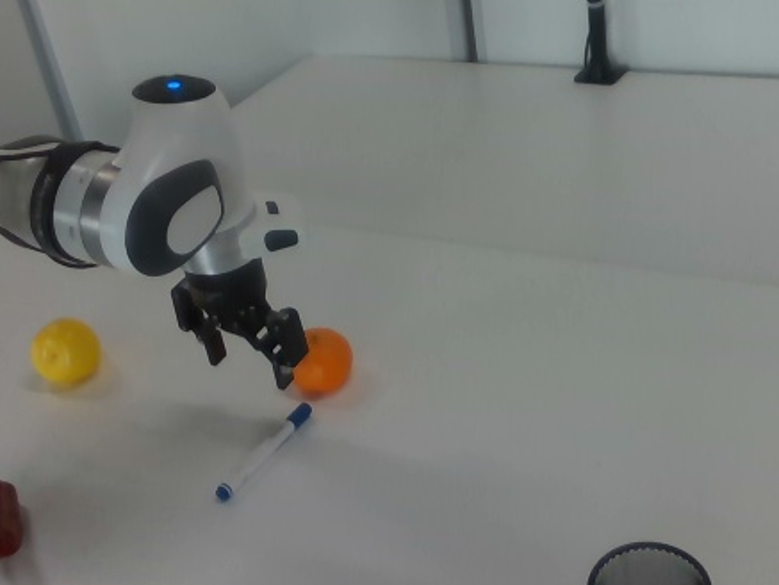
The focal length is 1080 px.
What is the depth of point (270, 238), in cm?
101.8
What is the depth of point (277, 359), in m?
1.10
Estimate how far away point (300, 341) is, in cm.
109.2
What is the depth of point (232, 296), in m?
1.04
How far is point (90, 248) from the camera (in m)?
0.90
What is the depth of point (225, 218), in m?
0.98
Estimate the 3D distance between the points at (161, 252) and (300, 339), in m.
0.23
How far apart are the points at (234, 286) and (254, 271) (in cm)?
2.5
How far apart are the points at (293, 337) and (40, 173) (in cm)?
29.4
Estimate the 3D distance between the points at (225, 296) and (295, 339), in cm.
8.6
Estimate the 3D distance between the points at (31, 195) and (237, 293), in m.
0.22
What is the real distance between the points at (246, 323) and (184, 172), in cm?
22.4
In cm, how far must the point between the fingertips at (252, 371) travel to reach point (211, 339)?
5.5
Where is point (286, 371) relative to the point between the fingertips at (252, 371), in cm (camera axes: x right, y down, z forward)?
4.3, -0.3, -4.3
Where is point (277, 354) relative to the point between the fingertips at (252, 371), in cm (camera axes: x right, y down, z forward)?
3.5, -2.2, -5.5
